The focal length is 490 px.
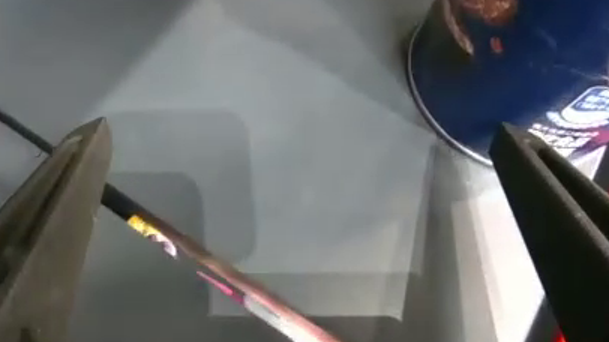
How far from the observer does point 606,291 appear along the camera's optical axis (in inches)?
3.56

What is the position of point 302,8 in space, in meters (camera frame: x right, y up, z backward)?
(-0.001, 0.056, -0.169)

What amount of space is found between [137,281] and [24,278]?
0.055m

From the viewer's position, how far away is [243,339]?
0.128 m

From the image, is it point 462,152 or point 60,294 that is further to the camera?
point 462,152

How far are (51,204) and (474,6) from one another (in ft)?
0.348

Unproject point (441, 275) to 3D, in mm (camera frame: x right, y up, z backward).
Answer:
(37, -28, -138)

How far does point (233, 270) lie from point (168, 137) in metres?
0.045

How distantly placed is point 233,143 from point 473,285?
0.078 metres

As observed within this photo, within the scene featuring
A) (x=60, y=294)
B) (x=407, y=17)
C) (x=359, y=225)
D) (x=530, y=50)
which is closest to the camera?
(x=60, y=294)

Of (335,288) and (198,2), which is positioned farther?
(198,2)

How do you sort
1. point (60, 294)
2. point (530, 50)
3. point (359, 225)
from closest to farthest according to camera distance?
point (60, 294) → point (530, 50) → point (359, 225)

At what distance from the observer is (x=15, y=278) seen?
0.076m

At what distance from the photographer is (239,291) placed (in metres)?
0.132

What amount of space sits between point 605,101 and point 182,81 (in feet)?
0.376

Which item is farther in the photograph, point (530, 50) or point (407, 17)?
point (407, 17)

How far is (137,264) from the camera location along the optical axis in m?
0.133

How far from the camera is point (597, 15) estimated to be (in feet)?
0.329

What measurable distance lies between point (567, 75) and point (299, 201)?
0.240 feet

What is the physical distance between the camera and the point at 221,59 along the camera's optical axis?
159 mm

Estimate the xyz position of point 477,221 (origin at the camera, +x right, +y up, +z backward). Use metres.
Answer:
(0.049, -0.014, -0.145)

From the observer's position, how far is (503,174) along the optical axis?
0.417 feet

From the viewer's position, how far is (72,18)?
0.527ft
